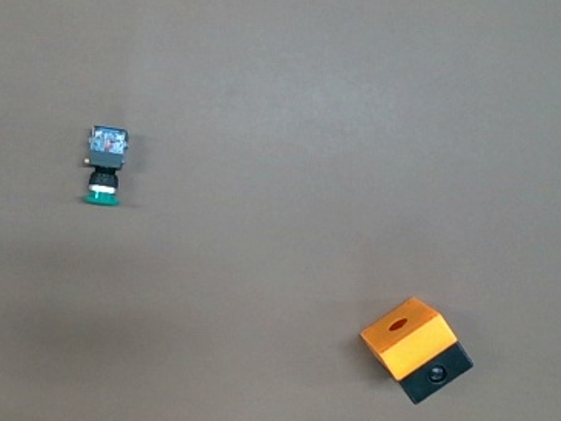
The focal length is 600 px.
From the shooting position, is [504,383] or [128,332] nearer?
[128,332]

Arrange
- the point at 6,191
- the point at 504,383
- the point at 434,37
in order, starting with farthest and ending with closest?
1. the point at 504,383
2. the point at 434,37
3. the point at 6,191

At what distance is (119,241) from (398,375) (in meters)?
0.315

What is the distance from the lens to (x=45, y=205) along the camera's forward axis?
60.5 centimetres

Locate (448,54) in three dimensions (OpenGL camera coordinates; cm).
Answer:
(17.4, 16.4, -65.3)

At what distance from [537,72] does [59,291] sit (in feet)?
1.843

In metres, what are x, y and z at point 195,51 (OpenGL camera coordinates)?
(-0.089, 0.165, -0.615)

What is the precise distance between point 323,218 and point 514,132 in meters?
0.225

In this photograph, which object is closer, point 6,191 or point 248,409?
point 6,191

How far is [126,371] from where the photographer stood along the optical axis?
0.634 metres

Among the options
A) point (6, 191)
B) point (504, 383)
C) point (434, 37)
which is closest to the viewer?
point (6, 191)

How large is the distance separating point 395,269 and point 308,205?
0.120m

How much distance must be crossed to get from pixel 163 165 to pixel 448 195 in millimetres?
308

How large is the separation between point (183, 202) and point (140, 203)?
0.150 ft

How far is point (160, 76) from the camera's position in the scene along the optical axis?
0.612 meters

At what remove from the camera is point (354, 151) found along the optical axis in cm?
64.8

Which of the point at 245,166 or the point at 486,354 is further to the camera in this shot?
the point at 486,354

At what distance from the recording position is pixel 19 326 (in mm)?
612

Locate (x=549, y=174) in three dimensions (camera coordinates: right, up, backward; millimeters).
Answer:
(289, 39, -681)

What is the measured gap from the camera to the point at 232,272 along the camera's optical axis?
64.1 cm

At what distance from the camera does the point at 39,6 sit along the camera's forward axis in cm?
58.7

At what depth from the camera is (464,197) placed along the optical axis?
2.198ft

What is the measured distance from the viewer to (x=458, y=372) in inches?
23.83
